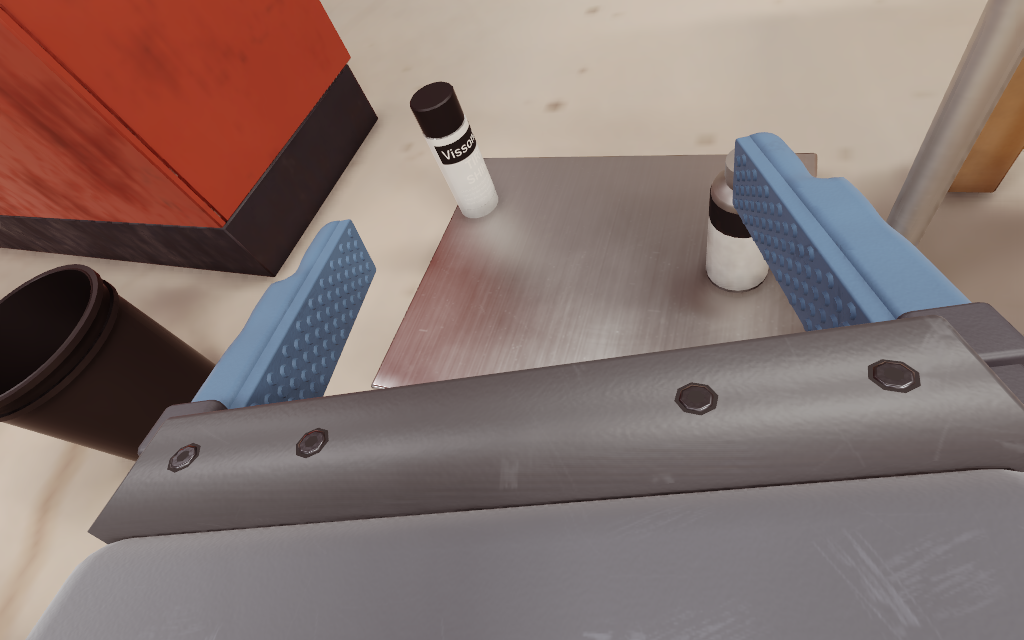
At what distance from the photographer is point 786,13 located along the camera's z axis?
98.6 centimetres

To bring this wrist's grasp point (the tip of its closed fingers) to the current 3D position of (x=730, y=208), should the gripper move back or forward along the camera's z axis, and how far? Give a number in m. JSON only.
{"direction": "forward", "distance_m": 0.343}

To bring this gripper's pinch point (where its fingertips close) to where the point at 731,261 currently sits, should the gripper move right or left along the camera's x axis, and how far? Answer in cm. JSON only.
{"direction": "right", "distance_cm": 23.4}

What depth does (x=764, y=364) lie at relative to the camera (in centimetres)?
6.0

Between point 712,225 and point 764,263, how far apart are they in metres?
0.079

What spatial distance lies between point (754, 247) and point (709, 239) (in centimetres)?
5.1

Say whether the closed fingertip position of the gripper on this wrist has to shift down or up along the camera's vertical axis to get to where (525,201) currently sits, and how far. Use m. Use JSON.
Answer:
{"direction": "up", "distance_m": 0.152}

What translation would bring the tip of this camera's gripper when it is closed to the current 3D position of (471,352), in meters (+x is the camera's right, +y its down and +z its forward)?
(-0.060, 0.075, 0.503)

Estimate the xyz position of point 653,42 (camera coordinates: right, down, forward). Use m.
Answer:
(0.299, -0.586, 1.057)

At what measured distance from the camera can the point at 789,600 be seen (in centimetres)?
4.1

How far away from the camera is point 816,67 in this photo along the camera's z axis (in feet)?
2.887

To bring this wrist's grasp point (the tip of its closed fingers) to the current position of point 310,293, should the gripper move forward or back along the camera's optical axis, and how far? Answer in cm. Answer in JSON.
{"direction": "back", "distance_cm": 2.3}

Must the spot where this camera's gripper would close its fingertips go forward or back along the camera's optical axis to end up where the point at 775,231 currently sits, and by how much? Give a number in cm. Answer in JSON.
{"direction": "back", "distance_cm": 3.9}

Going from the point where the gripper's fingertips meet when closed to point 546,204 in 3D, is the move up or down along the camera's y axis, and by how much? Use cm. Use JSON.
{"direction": "up", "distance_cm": 14.4}

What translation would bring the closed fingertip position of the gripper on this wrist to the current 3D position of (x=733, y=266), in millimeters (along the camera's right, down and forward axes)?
(239, -27, 407)

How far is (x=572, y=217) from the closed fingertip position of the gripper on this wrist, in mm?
602

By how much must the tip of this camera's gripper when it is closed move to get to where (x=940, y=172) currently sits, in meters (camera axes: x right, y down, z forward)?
(0.335, -0.085, 0.251)

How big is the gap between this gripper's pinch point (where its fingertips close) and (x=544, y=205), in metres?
0.633

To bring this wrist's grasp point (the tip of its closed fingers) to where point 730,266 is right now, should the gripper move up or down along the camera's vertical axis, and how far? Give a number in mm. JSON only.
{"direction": "up", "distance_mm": 27}

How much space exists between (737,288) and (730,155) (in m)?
0.167
